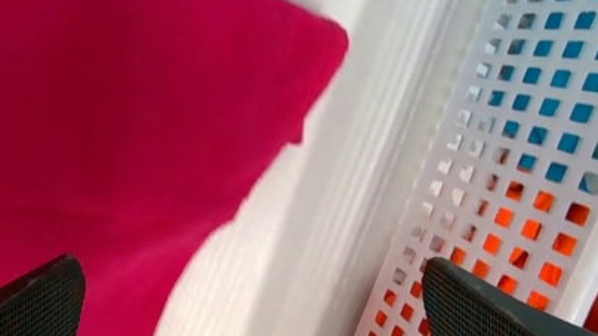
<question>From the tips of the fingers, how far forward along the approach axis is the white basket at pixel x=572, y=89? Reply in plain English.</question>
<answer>Approx. 7.1 centimeters.</answer>
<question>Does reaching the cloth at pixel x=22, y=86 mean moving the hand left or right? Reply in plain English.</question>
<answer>From what I can see, left.</answer>
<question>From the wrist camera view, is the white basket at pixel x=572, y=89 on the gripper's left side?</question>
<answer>no</answer>
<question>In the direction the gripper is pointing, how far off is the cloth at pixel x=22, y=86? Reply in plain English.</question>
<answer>Estimated 5.0 centimeters.</answer>
